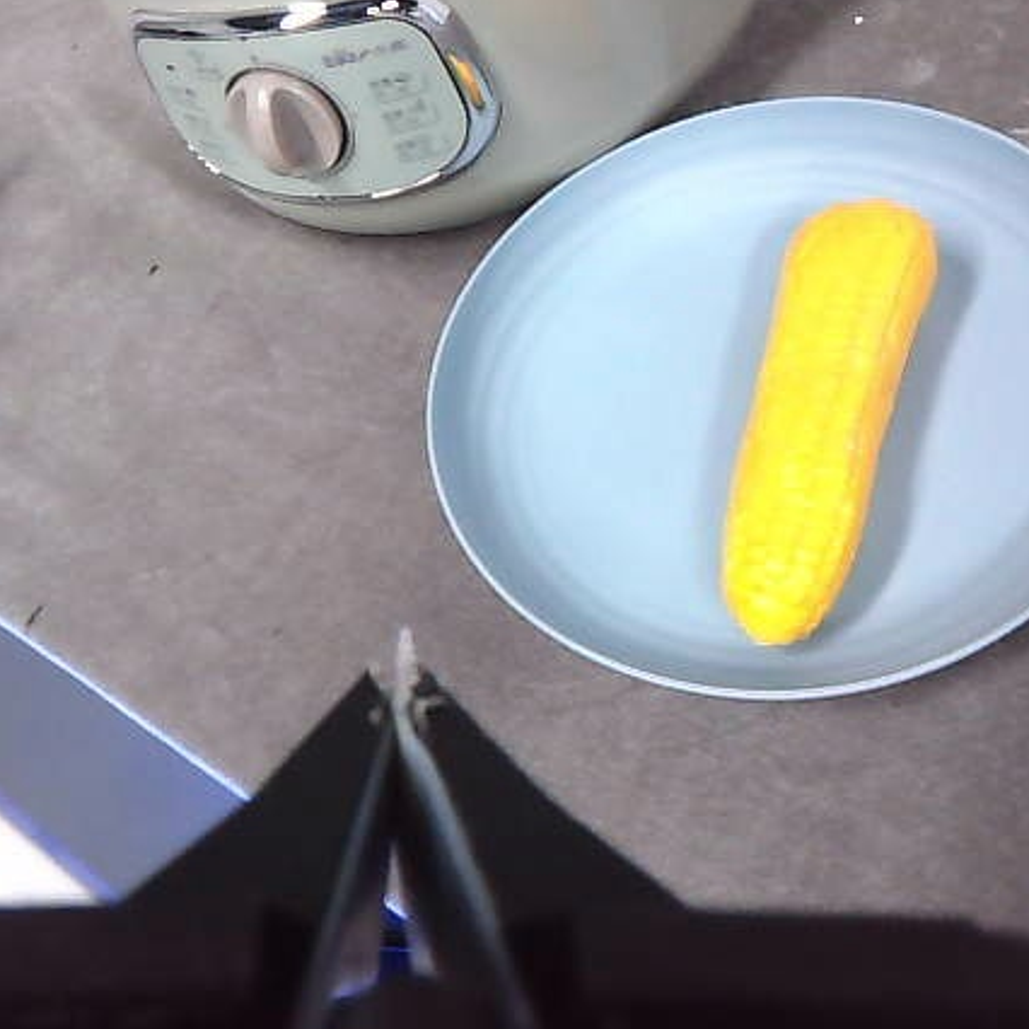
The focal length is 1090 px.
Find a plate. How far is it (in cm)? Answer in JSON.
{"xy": [573, 368], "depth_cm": 36.2}
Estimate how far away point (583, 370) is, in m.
0.361
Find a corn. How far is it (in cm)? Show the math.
Location: (832, 416)
Opposite edges: (753, 640), (879, 201)
Size in pixels = √((879 - 753)² + (640 - 201)²) = 457 px
Physical size ≈ 13.0 cm
Distance from the camera = focal length × physical size / size in pixels = 1090 × 13.0 / 457 = 31.0 cm
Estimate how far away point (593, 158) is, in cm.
37.3
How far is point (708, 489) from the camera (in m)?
0.325
